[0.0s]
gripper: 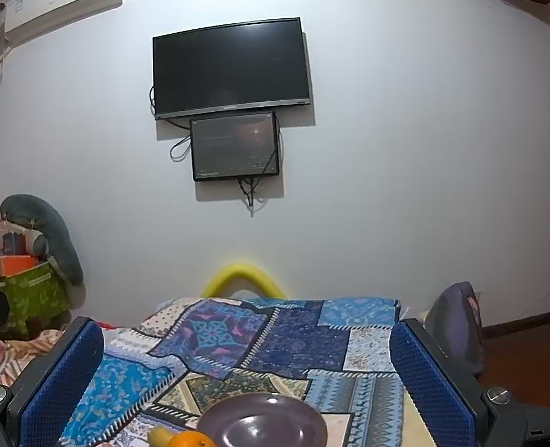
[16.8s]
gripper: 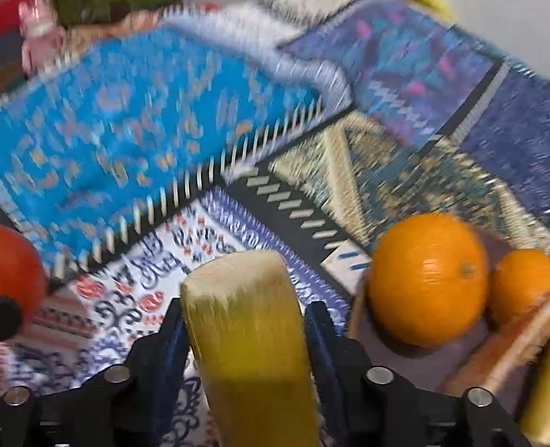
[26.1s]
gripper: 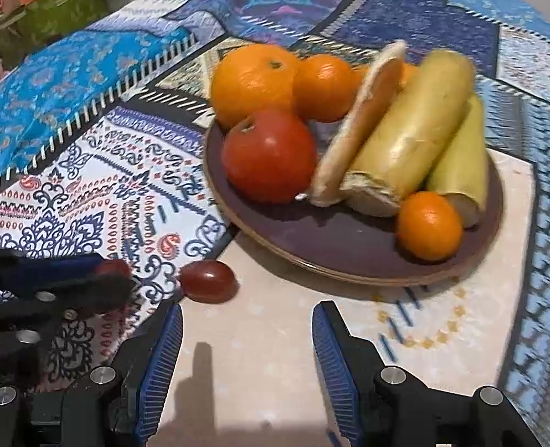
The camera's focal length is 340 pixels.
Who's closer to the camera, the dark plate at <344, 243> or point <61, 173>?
The dark plate at <344, 243> is closer.
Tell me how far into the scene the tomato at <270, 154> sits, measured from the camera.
Somewhere near 0.16 meters.
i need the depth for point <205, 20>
Estimated at 0.33 meters.
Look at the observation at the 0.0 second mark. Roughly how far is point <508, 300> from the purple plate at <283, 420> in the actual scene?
Roughly 1.74 meters in a straight line.
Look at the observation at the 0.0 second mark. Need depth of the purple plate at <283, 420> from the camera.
The purple plate at <283, 420> sits about 0.48 meters away.
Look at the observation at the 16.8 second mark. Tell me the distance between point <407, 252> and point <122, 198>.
The distance is about 0.18 meters.
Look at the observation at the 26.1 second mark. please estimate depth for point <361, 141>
Roughly 0.18 meters from the viewpoint.
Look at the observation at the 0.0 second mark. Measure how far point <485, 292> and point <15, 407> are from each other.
Approximately 2.00 meters.
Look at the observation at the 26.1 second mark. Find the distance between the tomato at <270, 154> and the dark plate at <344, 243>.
Roughly 0.06 meters.
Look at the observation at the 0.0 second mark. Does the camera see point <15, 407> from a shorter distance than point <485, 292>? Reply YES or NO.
YES
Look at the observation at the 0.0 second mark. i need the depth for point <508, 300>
I'd estimate 1.60 meters.
